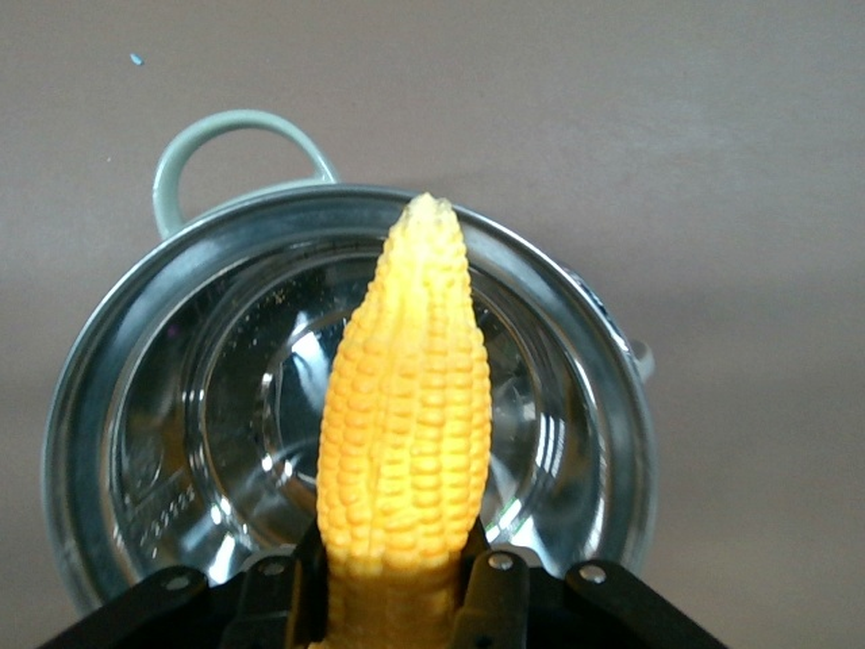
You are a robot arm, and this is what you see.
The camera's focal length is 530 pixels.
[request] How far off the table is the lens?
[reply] 0.323m
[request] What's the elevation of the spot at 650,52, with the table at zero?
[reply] 0.000m
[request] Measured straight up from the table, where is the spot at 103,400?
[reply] 0.130m
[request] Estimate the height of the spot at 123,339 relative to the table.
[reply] 0.134m
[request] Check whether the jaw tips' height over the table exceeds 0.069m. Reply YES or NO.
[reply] YES
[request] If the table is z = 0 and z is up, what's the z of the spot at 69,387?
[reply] 0.139m
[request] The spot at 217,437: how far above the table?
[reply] 0.059m
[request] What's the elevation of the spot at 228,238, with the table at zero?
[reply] 0.136m
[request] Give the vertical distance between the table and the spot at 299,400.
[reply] 0.024m
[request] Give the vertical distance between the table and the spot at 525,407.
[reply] 0.067m
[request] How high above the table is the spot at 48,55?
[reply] 0.000m
